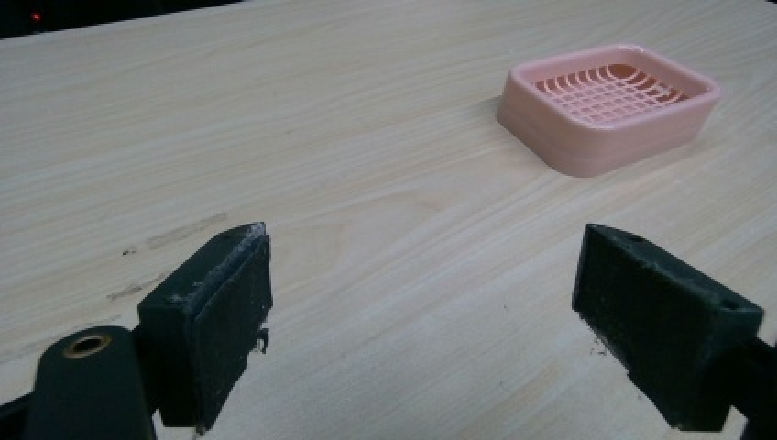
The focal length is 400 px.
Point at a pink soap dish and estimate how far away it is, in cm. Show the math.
Position in the image: (603, 105)
Endpoints: (509, 129), (717, 87)
Apparent span = √((717 − 509)² + (129 − 87)²) = 212 px
Actual span ≈ 13.1 cm
Depth = focal length × actual span ÷ apparent span = 400 × 13.1 ÷ 212 = 24.7 cm
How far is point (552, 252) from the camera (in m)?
0.20
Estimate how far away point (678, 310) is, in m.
0.07
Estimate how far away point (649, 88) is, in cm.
28.1
